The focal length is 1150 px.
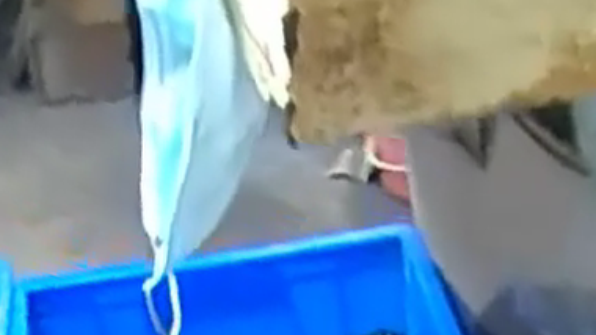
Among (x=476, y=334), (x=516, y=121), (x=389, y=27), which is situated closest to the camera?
(x=389, y=27)

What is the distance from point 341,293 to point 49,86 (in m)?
1.540

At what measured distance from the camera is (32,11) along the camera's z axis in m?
2.219

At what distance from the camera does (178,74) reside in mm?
622

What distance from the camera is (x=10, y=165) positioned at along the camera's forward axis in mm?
2175

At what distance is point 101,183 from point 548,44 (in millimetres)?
1695

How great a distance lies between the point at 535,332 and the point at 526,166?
13.0cm

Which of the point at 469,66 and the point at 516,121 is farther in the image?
the point at 516,121

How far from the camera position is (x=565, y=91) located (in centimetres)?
51.1

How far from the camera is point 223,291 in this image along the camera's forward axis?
34.33 inches

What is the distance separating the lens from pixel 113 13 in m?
2.116

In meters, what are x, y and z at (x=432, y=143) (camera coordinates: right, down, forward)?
(0.078, -0.014, 0.686)

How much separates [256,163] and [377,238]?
126.9 centimetres

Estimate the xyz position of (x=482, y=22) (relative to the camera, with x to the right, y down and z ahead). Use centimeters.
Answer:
(7.5, -5.9, 48.0)

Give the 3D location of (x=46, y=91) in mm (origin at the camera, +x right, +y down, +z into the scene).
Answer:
(-509, -154, 2302)

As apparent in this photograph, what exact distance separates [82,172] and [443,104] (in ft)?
5.607

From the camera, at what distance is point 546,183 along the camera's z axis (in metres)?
0.657

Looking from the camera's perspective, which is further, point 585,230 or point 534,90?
point 585,230

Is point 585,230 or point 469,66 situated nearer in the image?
point 469,66

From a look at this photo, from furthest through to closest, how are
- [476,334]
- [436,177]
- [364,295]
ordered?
[364,295], [476,334], [436,177]

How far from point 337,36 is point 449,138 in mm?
229

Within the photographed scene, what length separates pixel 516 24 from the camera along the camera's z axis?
48.3cm

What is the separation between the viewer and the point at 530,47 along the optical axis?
48.6 centimetres
